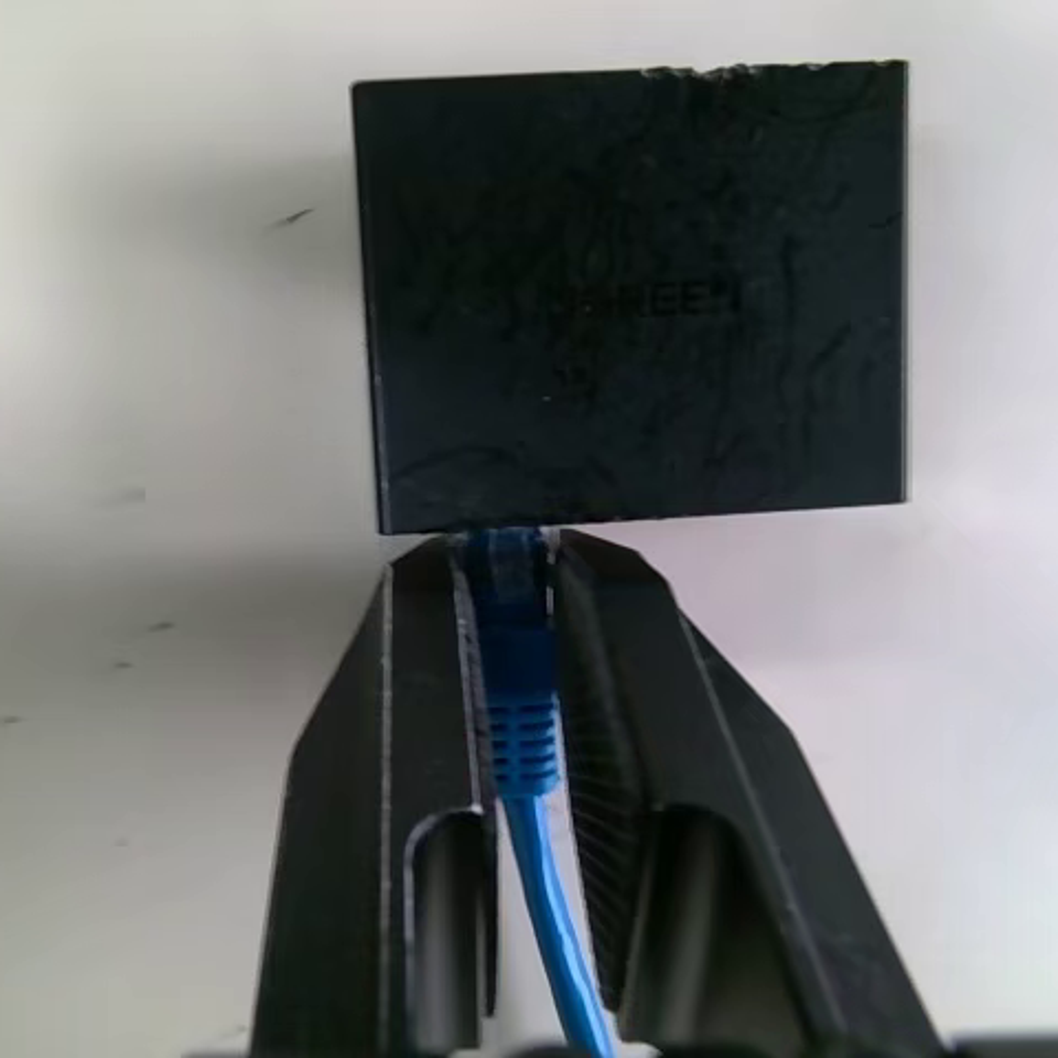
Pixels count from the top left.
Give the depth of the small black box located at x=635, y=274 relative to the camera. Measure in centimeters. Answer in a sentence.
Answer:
From where the picture was taken, the small black box located at x=635, y=274 is about 7.7 centimetres away.
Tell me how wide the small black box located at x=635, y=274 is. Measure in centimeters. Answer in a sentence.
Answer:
To grasp the small black box located at x=635, y=274, the gripper must open about 4.8 centimetres.
